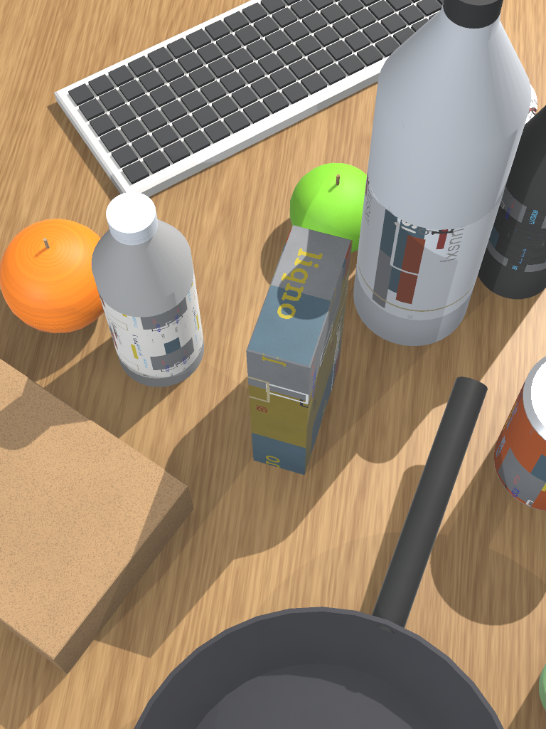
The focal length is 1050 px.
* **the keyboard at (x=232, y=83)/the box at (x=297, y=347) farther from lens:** keyboard
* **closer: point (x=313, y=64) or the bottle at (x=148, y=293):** bottle at (x=148, y=293)
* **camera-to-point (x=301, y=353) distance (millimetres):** 598
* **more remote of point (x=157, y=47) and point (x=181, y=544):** point (x=157, y=47)
